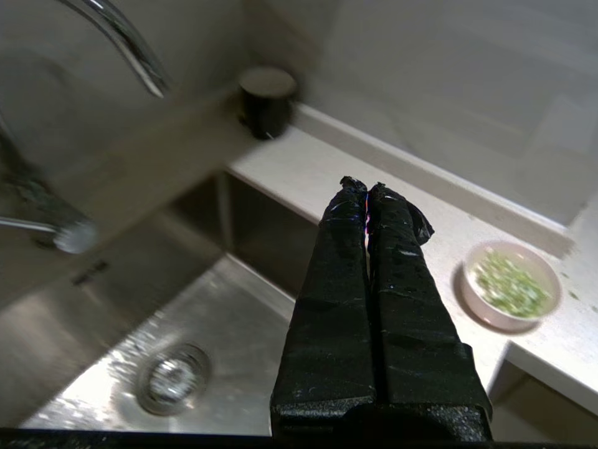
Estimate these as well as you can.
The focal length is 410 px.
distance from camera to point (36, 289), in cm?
51.6 cm
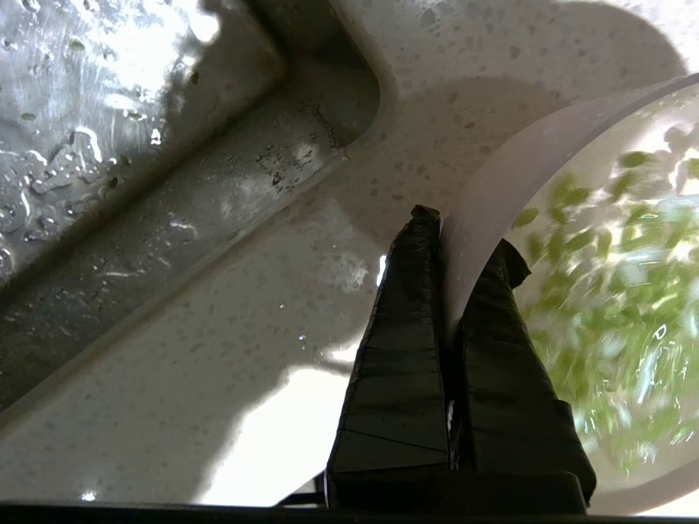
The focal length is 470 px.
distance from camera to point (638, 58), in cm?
16.4 cm
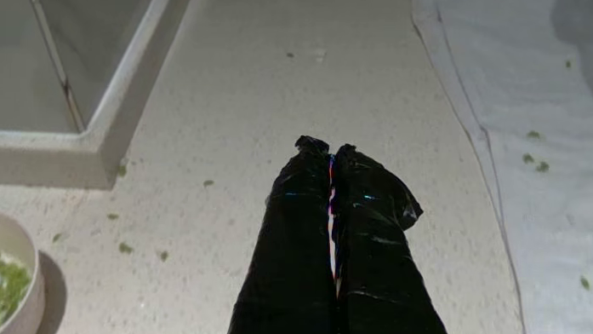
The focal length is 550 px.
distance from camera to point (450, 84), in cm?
52.8 cm
